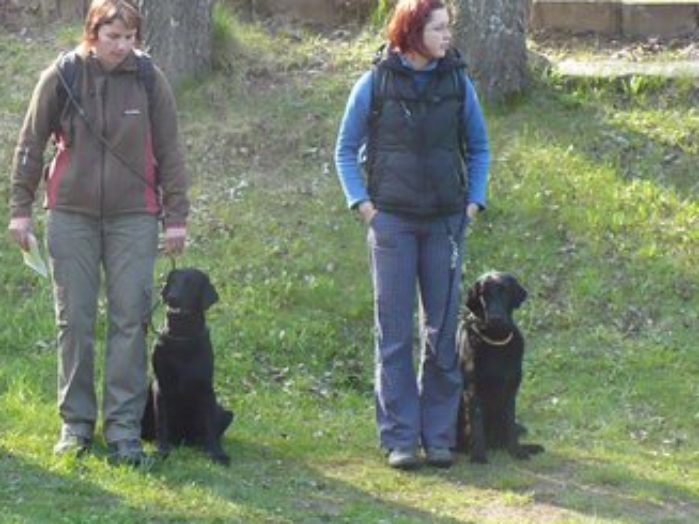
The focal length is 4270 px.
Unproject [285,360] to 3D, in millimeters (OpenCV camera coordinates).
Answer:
(-320, 491, 21310)

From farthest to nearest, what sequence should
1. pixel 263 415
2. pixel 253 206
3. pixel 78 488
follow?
pixel 253 206
pixel 263 415
pixel 78 488

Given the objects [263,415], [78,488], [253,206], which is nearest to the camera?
[78,488]

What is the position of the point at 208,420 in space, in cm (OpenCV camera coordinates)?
(-57, 64, 1732)

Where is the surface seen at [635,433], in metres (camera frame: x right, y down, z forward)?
(1.30, 0.78, 19.43)

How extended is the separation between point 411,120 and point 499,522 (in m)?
2.12

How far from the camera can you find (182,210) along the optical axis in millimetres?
16976

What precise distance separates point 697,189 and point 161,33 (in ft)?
11.6

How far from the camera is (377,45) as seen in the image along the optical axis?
27.2m

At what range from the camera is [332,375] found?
21159 mm

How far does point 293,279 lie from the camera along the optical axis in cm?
2268

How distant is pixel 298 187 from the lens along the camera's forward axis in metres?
24.4

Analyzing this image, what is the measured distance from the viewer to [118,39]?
16.8 m

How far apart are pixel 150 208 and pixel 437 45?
4.32ft

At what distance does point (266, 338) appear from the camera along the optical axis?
2157 centimetres

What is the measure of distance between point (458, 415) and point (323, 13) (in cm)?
1011

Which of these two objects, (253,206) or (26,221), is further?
(253,206)

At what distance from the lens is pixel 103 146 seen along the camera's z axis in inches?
665

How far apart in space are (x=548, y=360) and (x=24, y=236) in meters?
5.07

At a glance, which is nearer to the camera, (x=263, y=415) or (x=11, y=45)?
(x=263, y=415)

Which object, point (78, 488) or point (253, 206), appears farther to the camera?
point (253, 206)

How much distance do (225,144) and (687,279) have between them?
147 inches

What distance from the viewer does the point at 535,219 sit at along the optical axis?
23673 mm
